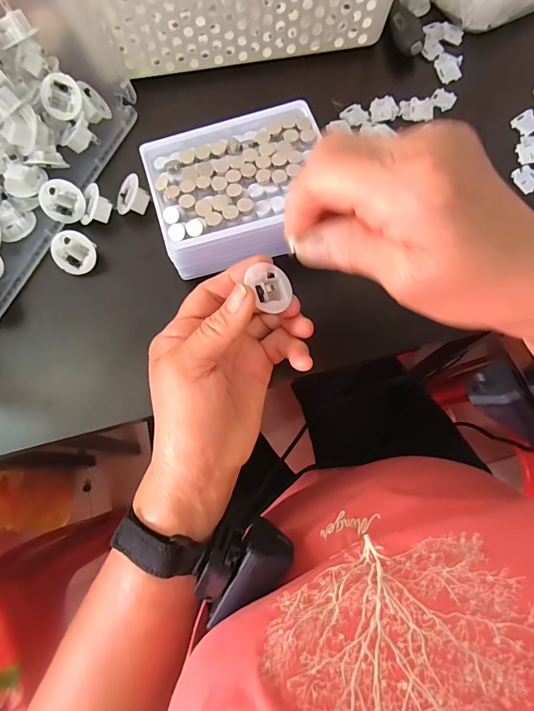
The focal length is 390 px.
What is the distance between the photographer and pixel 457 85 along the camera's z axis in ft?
1.193

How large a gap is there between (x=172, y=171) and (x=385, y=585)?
0.294 metres

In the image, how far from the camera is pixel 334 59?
0.401m

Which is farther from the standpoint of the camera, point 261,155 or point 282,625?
point 261,155

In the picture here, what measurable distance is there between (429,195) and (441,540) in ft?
0.605

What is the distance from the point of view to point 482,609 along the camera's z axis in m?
0.183

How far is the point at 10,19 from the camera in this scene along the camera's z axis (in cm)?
29.3

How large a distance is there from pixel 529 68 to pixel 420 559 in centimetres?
44.4

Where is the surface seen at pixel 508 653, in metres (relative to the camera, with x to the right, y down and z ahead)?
(0.103, 0.127, 0.167)

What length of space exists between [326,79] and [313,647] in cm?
48.8

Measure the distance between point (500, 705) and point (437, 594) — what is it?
0.046 m

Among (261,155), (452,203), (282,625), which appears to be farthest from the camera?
(261,155)

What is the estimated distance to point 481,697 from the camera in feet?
0.519

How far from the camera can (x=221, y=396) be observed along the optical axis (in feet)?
0.770

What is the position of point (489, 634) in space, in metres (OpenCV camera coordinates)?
(0.099, 0.124, 0.174)

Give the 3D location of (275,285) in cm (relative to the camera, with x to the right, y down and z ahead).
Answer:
(0.5, -4.4, 25.0)

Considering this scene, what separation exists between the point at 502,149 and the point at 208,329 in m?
0.319

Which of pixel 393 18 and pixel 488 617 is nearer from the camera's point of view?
pixel 488 617

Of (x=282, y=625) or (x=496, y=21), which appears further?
(x=496, y=21)

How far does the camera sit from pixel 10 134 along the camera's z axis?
0.985 feet

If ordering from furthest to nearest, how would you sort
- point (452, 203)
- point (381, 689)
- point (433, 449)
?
point (433, 449) → point (381, 689) → point (452, 203)

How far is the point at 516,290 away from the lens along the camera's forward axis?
0.158m

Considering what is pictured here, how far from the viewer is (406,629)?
0.187m
